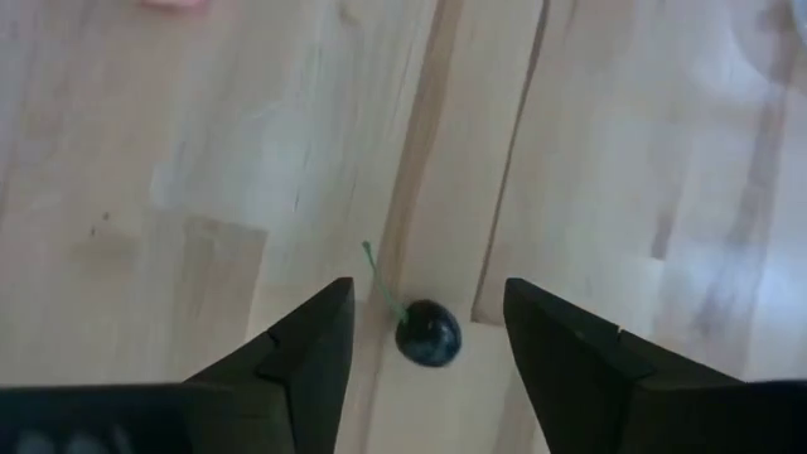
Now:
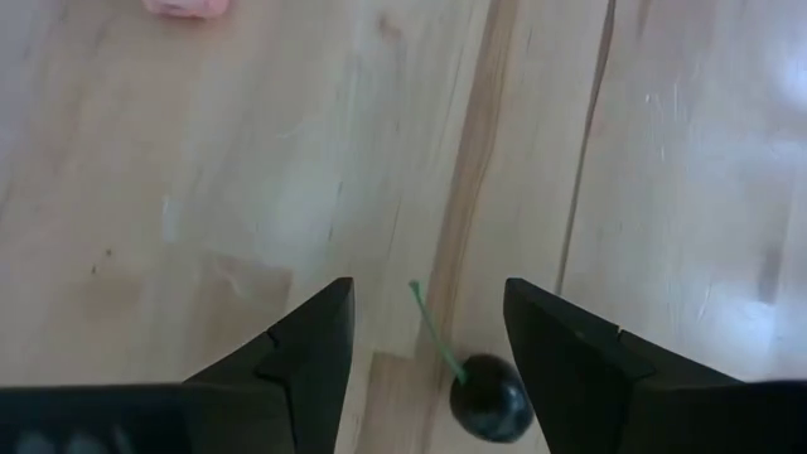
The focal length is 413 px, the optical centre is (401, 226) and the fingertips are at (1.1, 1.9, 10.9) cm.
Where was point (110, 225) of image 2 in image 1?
[104, 193]
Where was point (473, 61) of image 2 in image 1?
[423, 48]
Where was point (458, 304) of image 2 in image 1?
[405, 262]
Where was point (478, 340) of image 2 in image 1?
[420, 290]
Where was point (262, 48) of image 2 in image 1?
[236, 37]
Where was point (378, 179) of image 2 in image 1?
[338, 154]
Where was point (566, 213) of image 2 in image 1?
[498, 185]
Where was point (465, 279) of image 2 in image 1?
[411, 241]
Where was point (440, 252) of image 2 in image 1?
[390, 218]
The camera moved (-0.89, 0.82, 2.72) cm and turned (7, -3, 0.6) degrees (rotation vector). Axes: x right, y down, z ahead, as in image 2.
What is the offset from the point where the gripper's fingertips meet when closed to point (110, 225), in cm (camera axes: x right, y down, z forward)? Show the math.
Match in image 1: (104, 193)
Lens distortion: small
With the camera's turn undone = (104, 193) rotated by (-7, 3, -0.6) degrees = (136, 247)
Parallax in x = 136 - 110 = 26 px
Pixels from centre = 136 - 401 = -265 px
Depth = (focal length × move right - pixels from centre × move ahead) / parallax = (413 × (-0.89) - (-265) × 2.72) / 26 = (-367.57 - (-720.8)) / 26 = 353.23 / 26 = 13.6 cm
Right of the camera = (x - centre x) × depth / focal length = (110 - 401) × 13.6 / 413 = -9.6 cm
Down from the camera = (y - centre y) × depth / focal length = (225 - 226) × 13.6 / 413 = 0.0 cm
Offset = (right, down, depth) - fingertips = (-9.6, 0.0, 13.6) - (1.1, 1.9, 10.9) = (-10.7, -1.9, 2.7) cm
Would closing now pinch that exact spot? no
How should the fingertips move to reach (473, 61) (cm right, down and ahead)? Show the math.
Match in image 1: (423, 48)
Lens distortion: small
With the camera's turn undone = (423, 48) rotated by (-7, 3, -0.6) degrees = (442, 104)
Parallax in y = 104 - 61 = 43 px
Pixels from centre = 104 - 226 = -122 px
Depth = (focal length × move down - pixels from centre × move ahead) / parallax = (413 × 0.82 - (-122) × 2.72) / 43 = (338.66 - (-331.84)) / 43 = 670.5 / 43 = 15.6 cm
Right of the camera = (x - centre x) × depth / focal length = (473 - 401) × 15.6 / 413 = 2.7 cm
Down from the camera = (y - centre y) × depth / focal length = (61 - 226) × 15.6 / 413 = -6.2 cm
Offset = (right, down, depth) - fingertips = (2.7, -6.2, 15.6) - (1.1, 1.9, 10.9) = (1.6, -8.1, 4.7) cm
Would closing now pinch that exact spot? no
